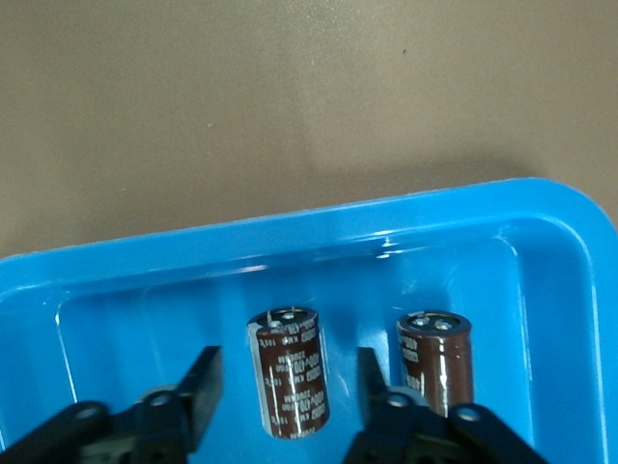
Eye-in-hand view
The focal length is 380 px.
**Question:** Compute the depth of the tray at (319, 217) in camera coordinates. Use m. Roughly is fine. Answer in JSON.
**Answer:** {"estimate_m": 0.14}

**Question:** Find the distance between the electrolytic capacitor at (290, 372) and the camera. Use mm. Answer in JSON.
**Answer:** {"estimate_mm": 145}

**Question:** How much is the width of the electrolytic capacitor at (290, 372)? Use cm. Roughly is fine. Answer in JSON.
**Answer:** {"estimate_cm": 3}

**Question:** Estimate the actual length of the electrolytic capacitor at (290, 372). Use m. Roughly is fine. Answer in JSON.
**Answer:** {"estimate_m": 0.05}

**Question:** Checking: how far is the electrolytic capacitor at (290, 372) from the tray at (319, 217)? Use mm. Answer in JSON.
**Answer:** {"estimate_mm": 61}

